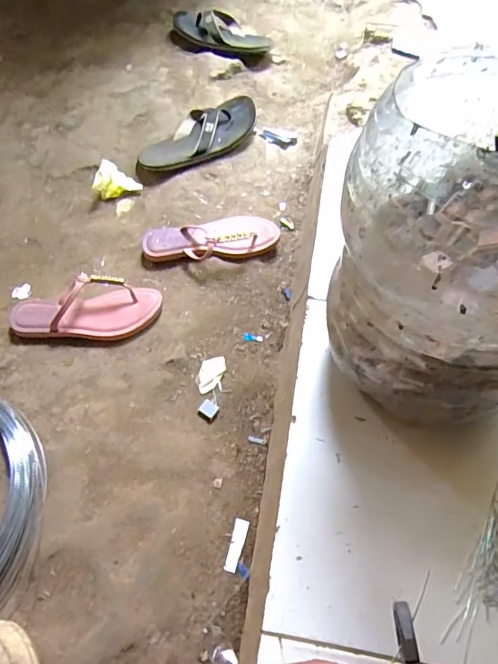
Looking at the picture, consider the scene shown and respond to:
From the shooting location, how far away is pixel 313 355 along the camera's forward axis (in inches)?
24.43

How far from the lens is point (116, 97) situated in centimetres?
102.9

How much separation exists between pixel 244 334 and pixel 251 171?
0.356 metres

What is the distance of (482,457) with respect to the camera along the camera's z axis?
1.769 ft

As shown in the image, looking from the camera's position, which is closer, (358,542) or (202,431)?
(358,542)

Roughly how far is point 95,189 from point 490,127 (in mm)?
658

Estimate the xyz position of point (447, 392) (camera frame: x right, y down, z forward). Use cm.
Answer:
(18.8, 5.7, 46.6)

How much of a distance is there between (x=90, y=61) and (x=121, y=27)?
14.7cm

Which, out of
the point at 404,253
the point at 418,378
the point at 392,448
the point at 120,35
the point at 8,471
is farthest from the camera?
the point at 120,35

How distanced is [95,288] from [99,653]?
49.4cm

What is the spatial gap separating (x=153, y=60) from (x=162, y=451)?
0.885 metres

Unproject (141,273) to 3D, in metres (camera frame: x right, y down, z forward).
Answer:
(-0.179, -0.098, 0.818)

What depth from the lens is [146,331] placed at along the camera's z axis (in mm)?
749

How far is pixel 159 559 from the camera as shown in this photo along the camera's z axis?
571mm

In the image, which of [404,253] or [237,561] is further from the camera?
[237,561]

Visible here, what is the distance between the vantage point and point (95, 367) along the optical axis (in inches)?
28.35

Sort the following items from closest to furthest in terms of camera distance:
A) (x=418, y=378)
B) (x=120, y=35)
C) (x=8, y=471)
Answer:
(x=418, y=378)
(x=8, y=471)
(x=120, y=35)

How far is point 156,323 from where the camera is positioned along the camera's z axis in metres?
0.755

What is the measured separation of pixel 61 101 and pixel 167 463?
80.9 cm

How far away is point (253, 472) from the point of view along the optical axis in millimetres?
648

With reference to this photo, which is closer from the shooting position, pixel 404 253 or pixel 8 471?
pixel 404 253

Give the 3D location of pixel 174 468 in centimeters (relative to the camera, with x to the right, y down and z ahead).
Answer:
(-9.8, 18.0, 64.8)

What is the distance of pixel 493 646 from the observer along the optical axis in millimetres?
442
